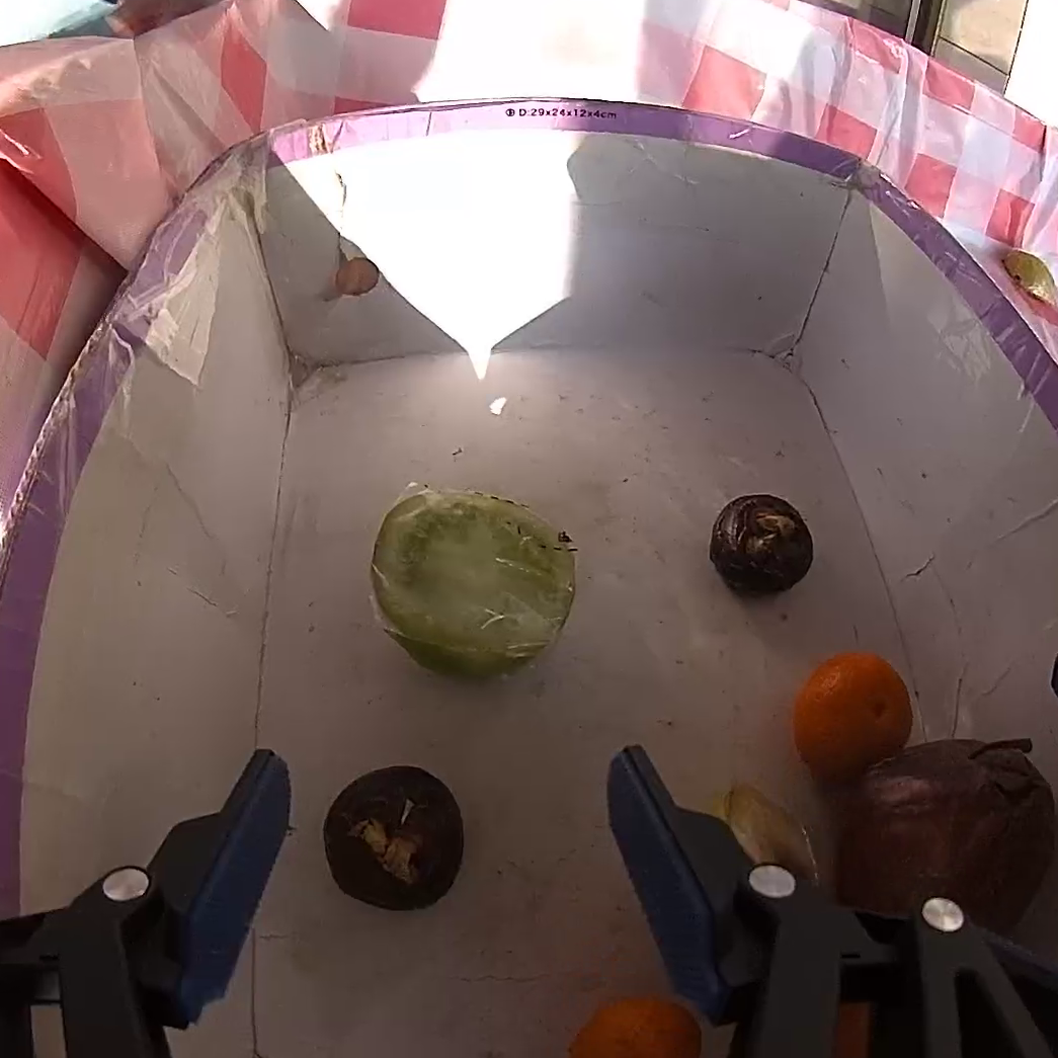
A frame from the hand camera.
Question: Can you tell whether the wrapped green fruit @ 473,580 is broader than 14cm? Answer in JSON.
Answer: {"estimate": false}

Question: Nearer to camera: the wrapped green fruit @ 473,580, or the large brown fruit @ 949,831? Answer in JSON.
Answer: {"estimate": "large brown fruit"}

Question: Give an estimate of the distance between the wrapped green fruit @ 473,580 and the large brown fruit @ 949,831. Measure in cm. Answer in JSON.
Answer: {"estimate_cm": 15.2}

